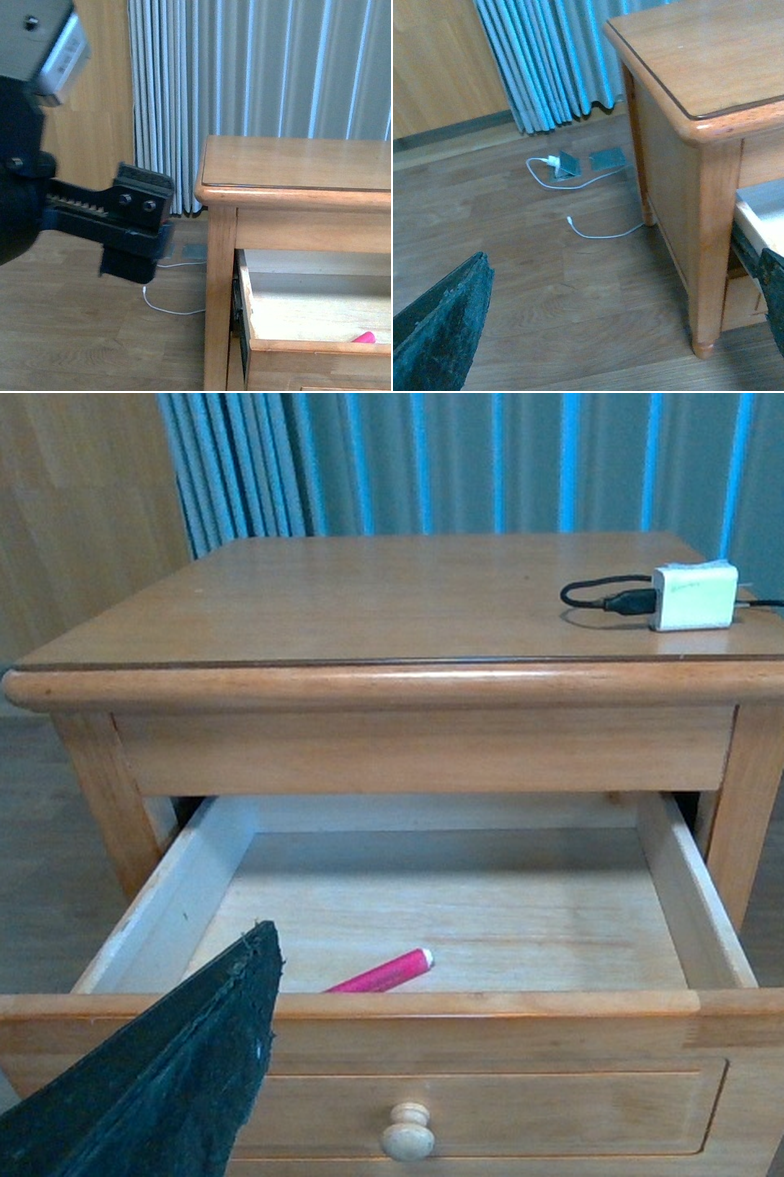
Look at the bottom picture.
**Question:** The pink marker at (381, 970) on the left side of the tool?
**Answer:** yes

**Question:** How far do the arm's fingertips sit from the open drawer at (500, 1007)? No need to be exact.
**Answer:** ~8 inches

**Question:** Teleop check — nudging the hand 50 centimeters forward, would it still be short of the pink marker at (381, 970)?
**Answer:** no

